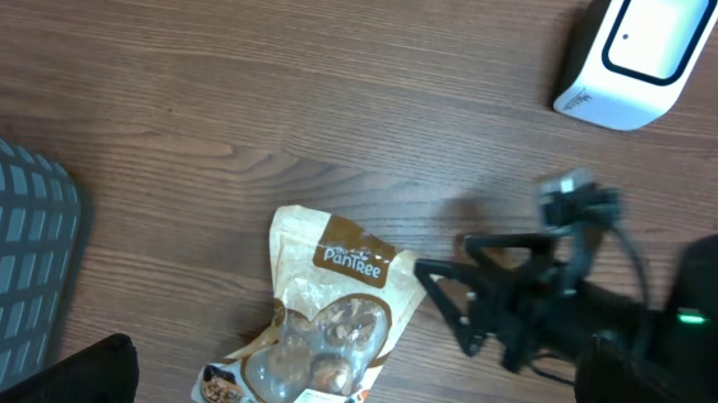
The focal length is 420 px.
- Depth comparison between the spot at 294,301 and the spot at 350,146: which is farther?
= spot at 350,146
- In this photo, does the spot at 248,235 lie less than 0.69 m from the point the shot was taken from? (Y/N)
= Y
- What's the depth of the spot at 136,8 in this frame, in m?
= 0.418
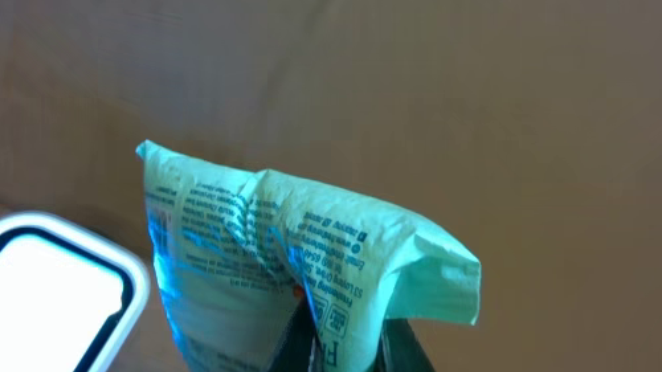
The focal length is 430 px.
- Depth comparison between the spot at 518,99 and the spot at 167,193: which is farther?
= spot at 518,99
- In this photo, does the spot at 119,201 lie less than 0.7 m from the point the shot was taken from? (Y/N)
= Y
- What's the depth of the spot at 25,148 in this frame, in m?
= 0.290
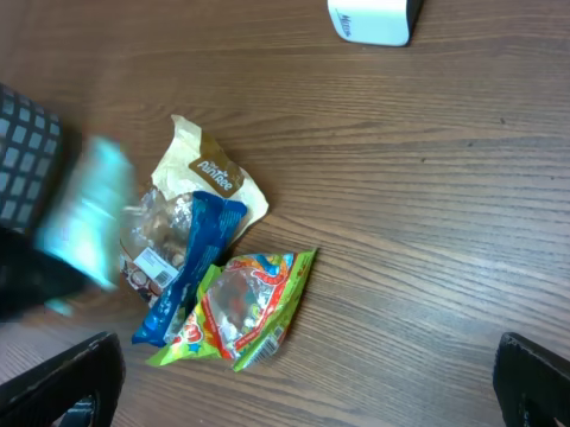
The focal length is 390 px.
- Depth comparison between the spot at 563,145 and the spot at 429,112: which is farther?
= spot at 429,112
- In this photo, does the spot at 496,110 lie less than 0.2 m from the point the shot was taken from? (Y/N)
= N
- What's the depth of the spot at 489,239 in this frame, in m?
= 0.334
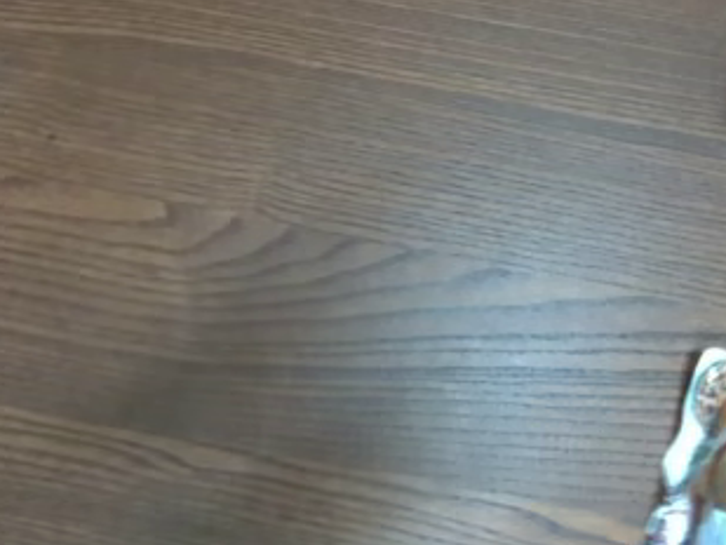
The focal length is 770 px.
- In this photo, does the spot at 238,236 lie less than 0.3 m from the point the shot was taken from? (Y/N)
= N
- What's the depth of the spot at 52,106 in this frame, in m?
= 0.425
